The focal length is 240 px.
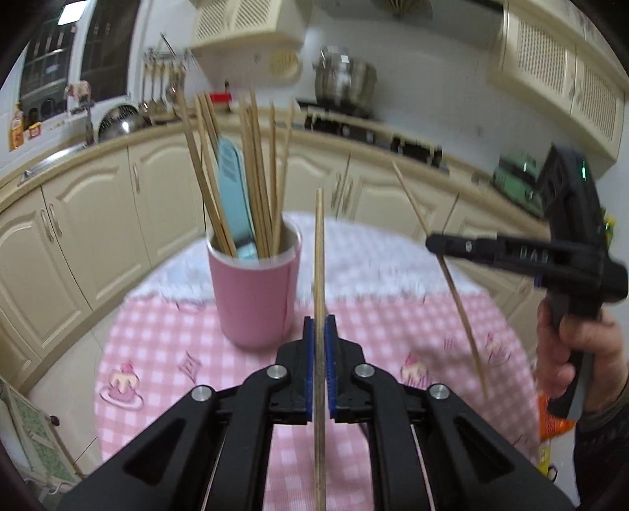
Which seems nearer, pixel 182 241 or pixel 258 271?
pixel 258 271

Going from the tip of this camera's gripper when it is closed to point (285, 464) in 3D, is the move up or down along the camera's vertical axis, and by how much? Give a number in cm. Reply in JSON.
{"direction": "down", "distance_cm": 12.7}

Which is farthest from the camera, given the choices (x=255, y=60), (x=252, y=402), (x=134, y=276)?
(x=255, y=60)

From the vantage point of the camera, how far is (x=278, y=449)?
0.506ft

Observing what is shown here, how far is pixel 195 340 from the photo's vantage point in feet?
0.727

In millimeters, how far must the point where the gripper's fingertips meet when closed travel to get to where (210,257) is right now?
101

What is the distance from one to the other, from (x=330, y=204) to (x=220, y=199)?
0.779 m

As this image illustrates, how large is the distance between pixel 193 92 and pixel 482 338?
2045mm

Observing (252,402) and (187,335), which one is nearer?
(252,402)

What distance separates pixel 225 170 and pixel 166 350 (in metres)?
0.188

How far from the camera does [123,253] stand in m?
0.888

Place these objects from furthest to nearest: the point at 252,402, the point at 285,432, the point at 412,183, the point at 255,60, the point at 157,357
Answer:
the point at 255,60 → the point at 412,183 → the point at 157,357 → the point at 285,432 → the point at 252,402

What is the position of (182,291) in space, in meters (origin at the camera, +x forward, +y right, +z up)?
(0.265, -0.165, -0.035)

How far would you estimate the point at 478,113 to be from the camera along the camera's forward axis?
2.888 feet

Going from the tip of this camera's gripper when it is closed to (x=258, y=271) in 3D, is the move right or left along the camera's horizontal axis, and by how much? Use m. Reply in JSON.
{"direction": "left", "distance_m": 0.041}

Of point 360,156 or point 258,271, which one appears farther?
point 360,156

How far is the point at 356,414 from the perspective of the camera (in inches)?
2.62

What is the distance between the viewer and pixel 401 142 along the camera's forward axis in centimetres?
93.8

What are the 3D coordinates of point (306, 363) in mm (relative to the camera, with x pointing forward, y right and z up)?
(86, -4, -38)

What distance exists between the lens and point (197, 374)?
192 millimetres

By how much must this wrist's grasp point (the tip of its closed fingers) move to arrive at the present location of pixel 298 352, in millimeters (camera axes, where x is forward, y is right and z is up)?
(-37, -7, -1)

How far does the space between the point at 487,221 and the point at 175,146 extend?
1.362 m

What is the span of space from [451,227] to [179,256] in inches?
32.33

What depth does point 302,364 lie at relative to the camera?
8.5 cm

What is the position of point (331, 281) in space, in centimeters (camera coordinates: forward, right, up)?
(32.5, 2.0, -2.5)

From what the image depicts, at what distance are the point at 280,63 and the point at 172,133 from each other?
83.6cm

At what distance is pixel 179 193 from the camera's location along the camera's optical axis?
1.085 metres
